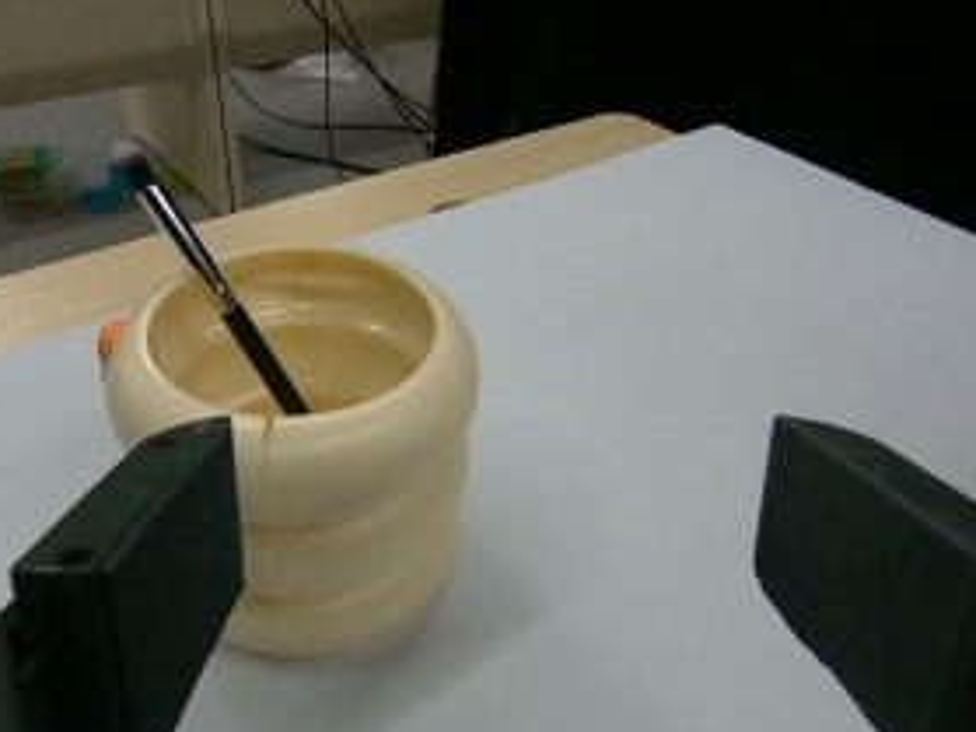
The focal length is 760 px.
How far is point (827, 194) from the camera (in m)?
0.525
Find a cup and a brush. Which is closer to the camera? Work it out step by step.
Cup: pixel (351, 471), depth ≈ 18.2 cm
Brush: pixel (274, 380), depth ≈ 22.8 cm
Compare the depths: 18.2 < 22.8
Closer to the camera: cup
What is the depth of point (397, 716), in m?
0.227
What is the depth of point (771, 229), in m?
0.482
